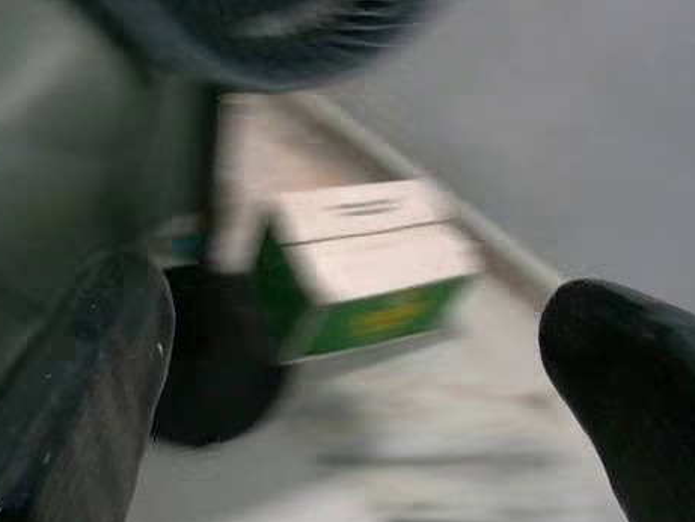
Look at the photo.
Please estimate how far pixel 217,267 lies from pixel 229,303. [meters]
Roughly 0.166 meters in a straight line.

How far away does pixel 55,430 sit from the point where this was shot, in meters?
Depth: 0.058 meters.

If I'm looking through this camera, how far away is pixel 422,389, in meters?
Depth: 0.973 meters.

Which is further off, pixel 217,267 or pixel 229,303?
Pixel 229,303.

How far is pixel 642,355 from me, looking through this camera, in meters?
0.077 meters or so.

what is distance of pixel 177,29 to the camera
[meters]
Roughly 0.356 meters.

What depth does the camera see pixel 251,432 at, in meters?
It's 0.865 meters away.

